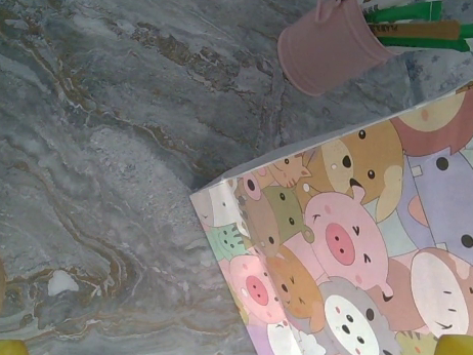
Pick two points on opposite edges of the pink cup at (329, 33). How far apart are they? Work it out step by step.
Physical span: about 8.6 cm
Opposite edges: (316, 6), (351, 77)
Apparent span = sqrt((351 - 316)^2 + (77 - 6)^2) = 79 px
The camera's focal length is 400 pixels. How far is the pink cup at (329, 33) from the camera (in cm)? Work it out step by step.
Depth = focal length * physical span / apparent span = 400 * 8.6 / 79 = 43.5 cm
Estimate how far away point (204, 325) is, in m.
0.357
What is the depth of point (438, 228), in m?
0.192
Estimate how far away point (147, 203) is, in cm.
34.7
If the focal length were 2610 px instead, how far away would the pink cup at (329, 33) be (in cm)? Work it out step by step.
Depth = focal length * physical span / apparent span = 2610 * 8.6 / 79 = 284.1 cm
